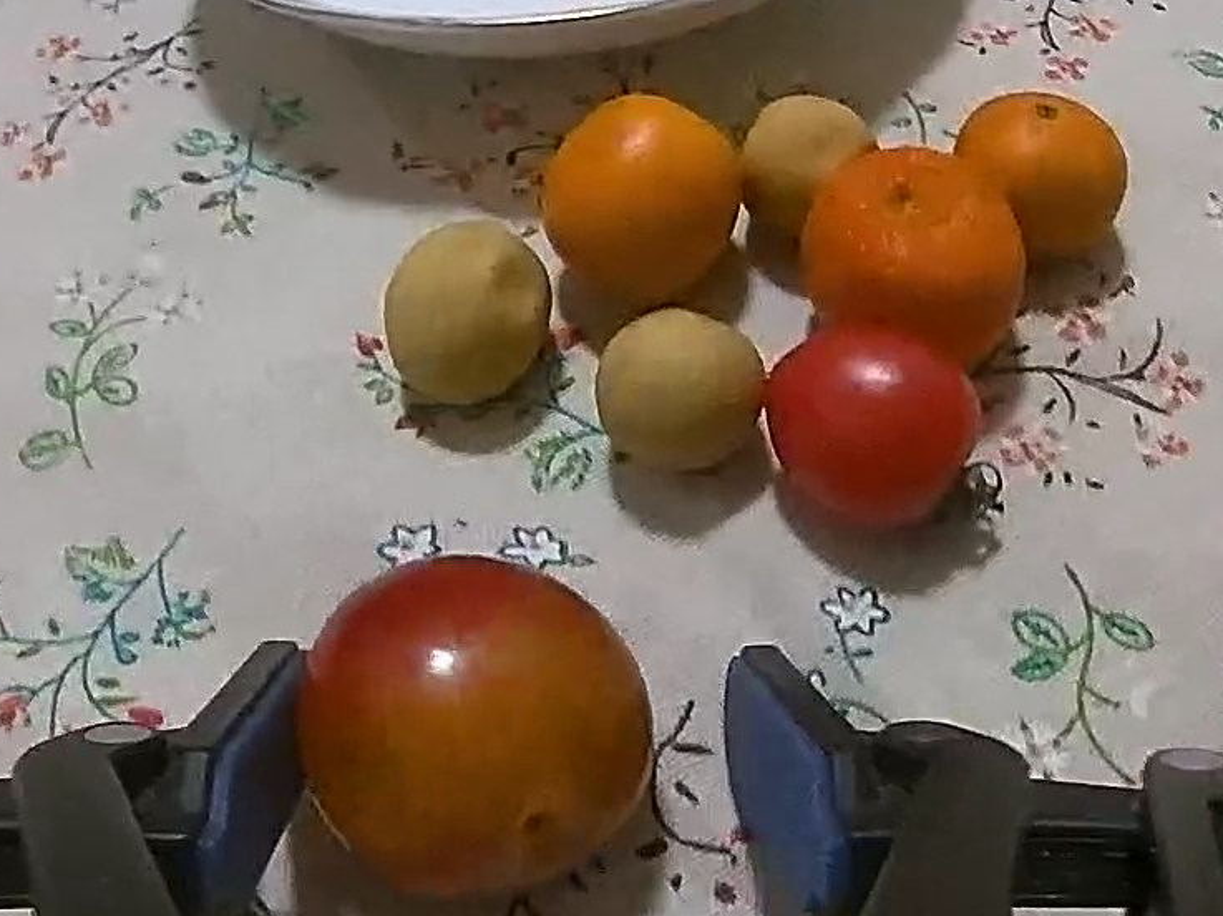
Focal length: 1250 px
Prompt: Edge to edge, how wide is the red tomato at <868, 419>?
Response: 1.2 inches.

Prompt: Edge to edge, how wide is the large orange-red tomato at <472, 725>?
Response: 1.6 inches.

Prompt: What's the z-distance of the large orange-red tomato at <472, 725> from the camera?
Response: 5.3 inches.

